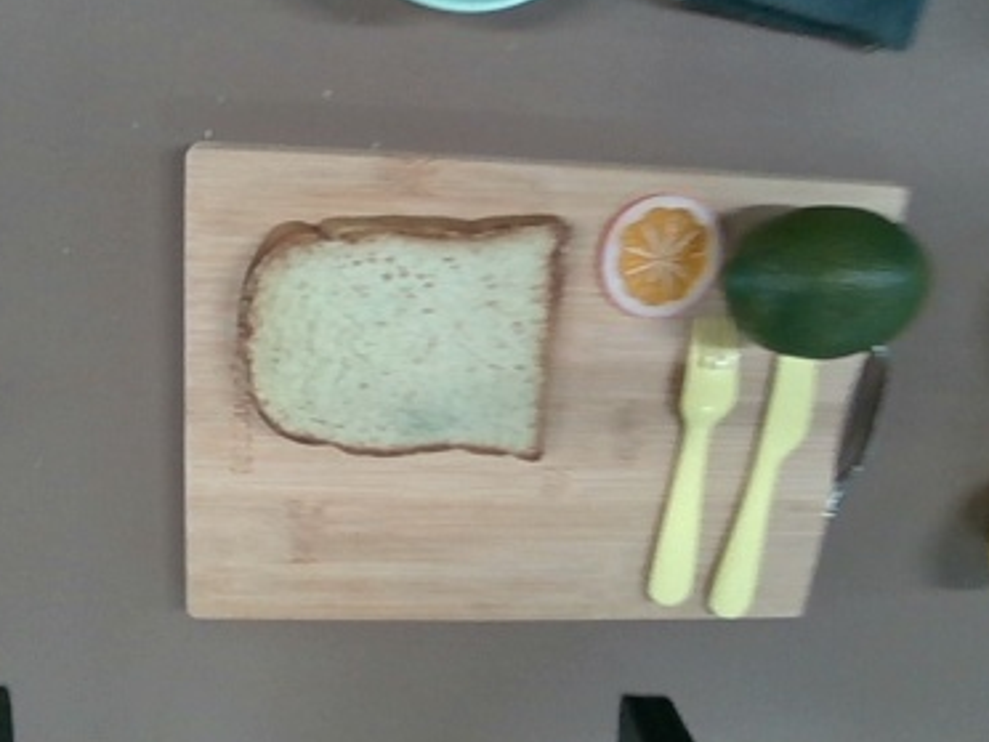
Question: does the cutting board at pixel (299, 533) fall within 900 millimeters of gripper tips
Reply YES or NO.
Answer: YES

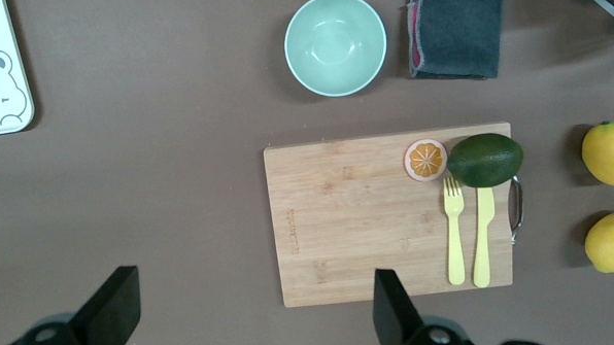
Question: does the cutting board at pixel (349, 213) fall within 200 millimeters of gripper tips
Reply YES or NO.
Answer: NO

